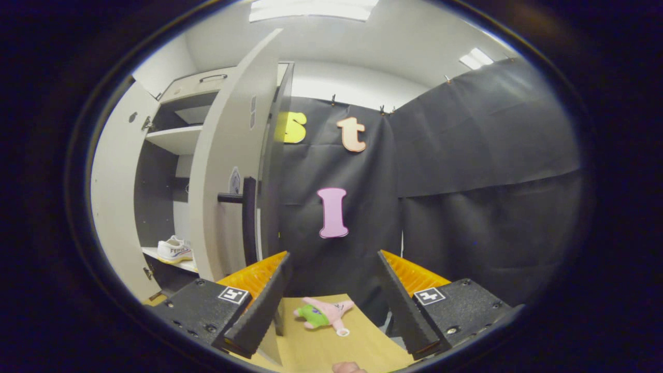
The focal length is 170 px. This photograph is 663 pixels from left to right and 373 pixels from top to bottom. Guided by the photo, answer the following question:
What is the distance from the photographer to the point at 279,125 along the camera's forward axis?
431mm

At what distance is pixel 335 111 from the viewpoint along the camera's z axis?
110.8 centimetres

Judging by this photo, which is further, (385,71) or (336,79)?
(385,71)

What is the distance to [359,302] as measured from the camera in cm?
87.3

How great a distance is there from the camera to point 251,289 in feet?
0.257

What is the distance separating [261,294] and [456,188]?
33.39 inches

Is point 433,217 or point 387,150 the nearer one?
point 433,217

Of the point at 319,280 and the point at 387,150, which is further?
the point at 387,150

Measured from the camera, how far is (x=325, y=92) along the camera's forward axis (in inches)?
45.01

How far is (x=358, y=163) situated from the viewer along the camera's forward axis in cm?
99.9

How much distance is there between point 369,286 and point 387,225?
482 mm

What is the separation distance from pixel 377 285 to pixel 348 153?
101.8cm

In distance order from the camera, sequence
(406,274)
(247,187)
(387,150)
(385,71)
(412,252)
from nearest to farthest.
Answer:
(406,274) → (247,187) → (412,252) → (387,150) → (385,71)

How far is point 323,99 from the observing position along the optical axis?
3.586 ft

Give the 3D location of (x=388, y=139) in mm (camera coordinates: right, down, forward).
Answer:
(401, -421, 1095)

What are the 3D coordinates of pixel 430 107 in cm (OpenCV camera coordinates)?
(60.4, -58.0, 76.4)

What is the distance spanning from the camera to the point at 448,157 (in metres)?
0.679

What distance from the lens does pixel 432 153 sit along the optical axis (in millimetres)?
775

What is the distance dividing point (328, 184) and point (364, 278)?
27.93 inches

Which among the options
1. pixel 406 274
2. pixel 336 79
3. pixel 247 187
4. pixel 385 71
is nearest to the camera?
pixel 406 274

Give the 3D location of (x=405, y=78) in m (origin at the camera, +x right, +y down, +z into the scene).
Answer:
(0.986, -1.712, 1.567)

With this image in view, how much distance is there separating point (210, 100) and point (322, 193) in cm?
75.8

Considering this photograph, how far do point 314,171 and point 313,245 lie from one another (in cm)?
47.0
